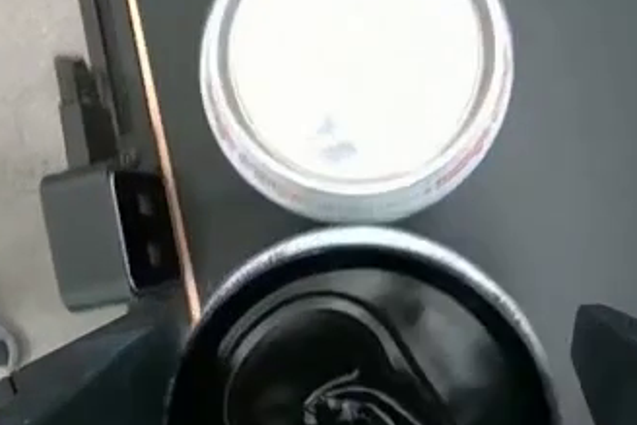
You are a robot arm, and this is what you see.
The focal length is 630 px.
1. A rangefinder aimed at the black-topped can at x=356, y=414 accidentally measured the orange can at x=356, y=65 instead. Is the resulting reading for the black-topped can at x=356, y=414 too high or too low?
Too high
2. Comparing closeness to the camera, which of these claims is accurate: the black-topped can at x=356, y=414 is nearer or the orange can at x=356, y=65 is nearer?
The black-topped can is nearer
